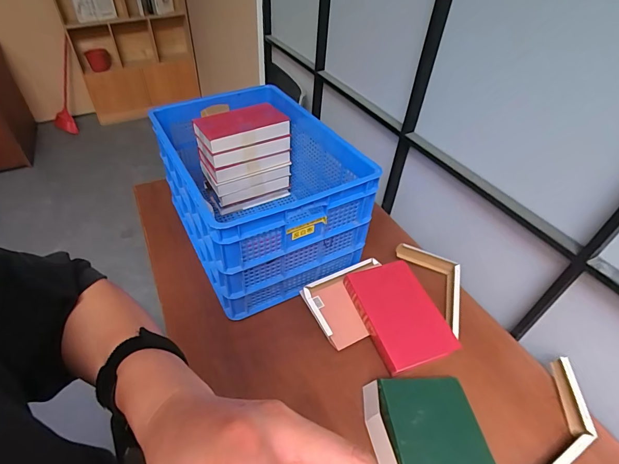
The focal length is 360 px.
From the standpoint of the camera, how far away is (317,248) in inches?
38.60

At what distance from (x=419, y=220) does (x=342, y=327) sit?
1.894ft

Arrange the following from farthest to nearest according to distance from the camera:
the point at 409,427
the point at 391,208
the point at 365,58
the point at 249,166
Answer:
the point at 365,58, the point at 391,208, the point at 249,166, the point at 409,427

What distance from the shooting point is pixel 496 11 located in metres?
0.936

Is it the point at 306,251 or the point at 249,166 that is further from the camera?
the point at 249,166

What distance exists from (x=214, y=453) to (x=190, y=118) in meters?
1.176

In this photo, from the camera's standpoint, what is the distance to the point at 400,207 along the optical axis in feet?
4.564

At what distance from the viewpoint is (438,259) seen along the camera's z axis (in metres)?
1.125

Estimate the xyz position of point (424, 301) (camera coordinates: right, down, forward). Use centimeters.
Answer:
(31.3, 19.2, 102.1)

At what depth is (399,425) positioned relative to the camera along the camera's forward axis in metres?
0.772

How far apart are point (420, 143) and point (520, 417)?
2.539 ft

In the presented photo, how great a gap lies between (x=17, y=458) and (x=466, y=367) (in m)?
1.047

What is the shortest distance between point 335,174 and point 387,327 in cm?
46.6

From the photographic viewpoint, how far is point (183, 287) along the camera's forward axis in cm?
106.2

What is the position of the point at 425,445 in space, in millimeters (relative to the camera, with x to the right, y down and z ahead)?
(230, 429, 746)

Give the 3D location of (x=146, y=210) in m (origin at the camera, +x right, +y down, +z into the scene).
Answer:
(-0.649, -0.087, 1.353)

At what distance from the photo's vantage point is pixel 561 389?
0.888 metres

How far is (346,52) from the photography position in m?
1.650

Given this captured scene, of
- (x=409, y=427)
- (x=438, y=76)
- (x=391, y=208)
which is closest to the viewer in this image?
(x=409, y=427)

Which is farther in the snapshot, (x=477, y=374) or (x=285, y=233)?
(x=477, y=374)

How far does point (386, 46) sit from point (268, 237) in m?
1.163

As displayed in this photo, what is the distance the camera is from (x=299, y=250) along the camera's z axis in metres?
0.944
